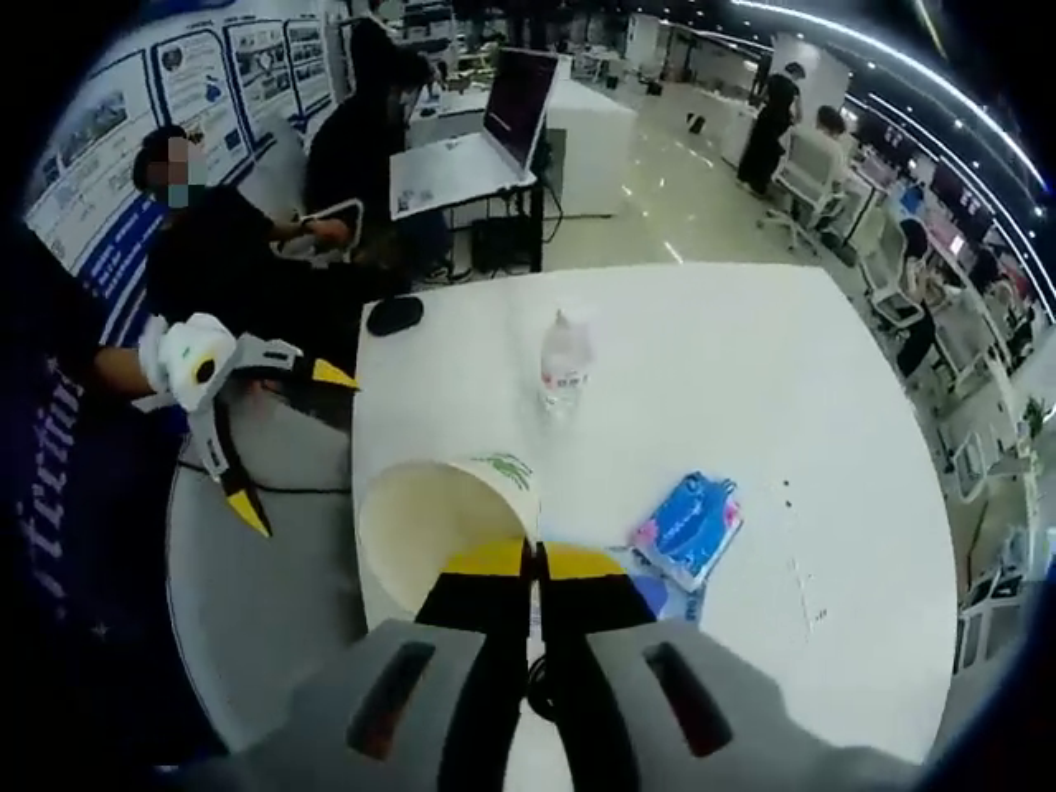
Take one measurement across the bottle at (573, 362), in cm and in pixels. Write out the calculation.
Physical span ≈ 5.4 cm
Endpoints: (542, 362), (591, 362)
Apparent span = 591 - 542 = 49 px
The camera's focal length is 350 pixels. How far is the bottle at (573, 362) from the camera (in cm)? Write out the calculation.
Distance = focal length · physical span / apparent span = 350 · 5.4 / 49 = 38.6 cm
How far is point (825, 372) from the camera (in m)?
0.520
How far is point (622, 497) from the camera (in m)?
0.410
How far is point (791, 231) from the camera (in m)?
2.049
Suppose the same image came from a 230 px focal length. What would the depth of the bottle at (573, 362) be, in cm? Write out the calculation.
Distance = focal length · physical span / apparent span = 230 · 5.4 / 49 = 25.3 cm
